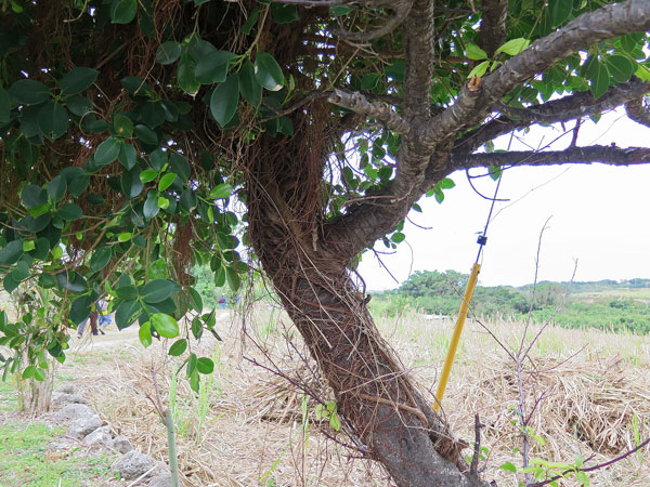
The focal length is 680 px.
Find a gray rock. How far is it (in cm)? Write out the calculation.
Location: (135, 465)
Endpoints: (111, 465), (157, 465)
Apparent size = 157 − 111 = 46 px
Actual size ≈ 23.1 cm
Depth = focal length × actual size / apparent size = 680 × 23.1 / 46 = 341.5 cm
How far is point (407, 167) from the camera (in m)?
1.69
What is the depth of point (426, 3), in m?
1.42
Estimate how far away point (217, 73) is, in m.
1.32
